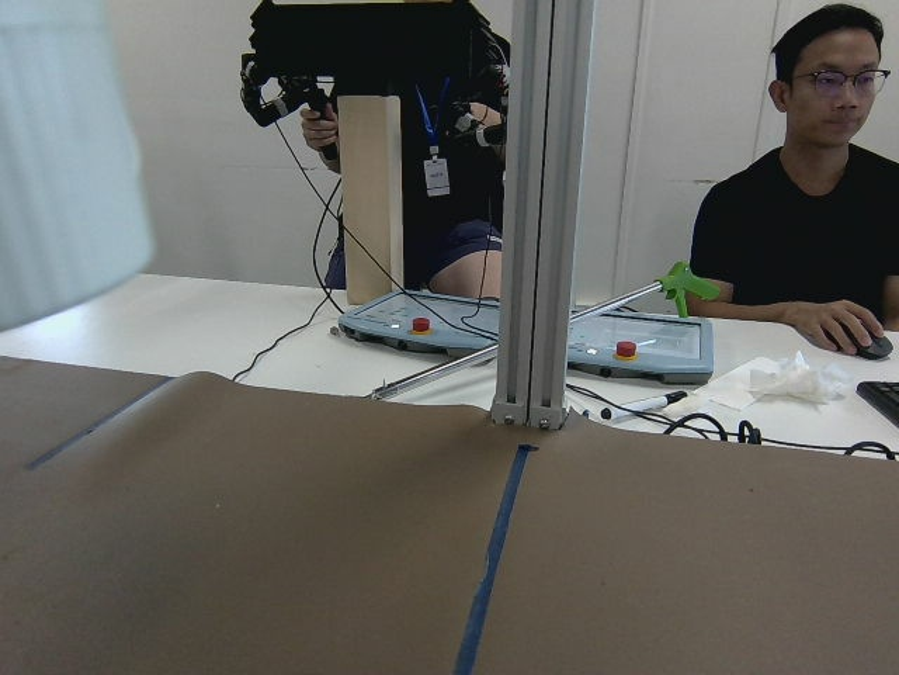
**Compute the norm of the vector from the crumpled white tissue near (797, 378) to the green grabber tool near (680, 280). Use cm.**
29.2

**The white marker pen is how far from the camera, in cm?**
85.8

